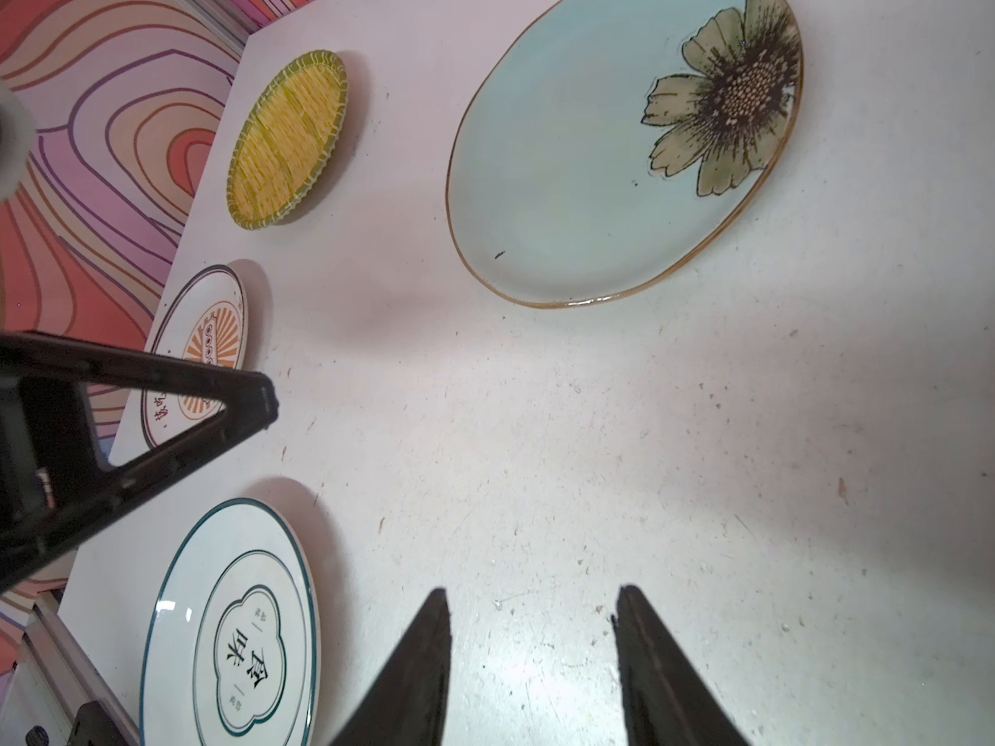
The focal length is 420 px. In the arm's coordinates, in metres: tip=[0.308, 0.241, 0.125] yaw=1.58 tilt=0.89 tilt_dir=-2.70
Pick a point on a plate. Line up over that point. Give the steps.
Plate: at (627, 125)
Spot straight below the gripper: (654, 568)
Error right in the image ≈ 0.005 m, after correcting for the viewing angle (in raw pixels, the point is left of the landing spot)
Error up in the image ≈ 0.227 m
Image right, in the arm's axes = (cos(yaw), sin(yaw)) = (cos(1.58), sin(1.58)) = (-0.009, 1.000)
Image up, in the arm's axes = (-sin(yaw), cos(yaw)) = (-1.000, -0.009)
Move = error right × image right + error up × image up = 0.005 × (-0.009, 1.000) + 0.227 × (-1.000, -0.009) = (-0.227, 0.003) m
Goal = tip + move = (0.308, 0.241) + (-0.227, 0.003) = (0.081, 0.244) m
Distance to move = √((-0.227)² + 0.003²) = 0.227 m
Lined up already (within 0.02 m)? 0.227 ≥ 0.02, so no
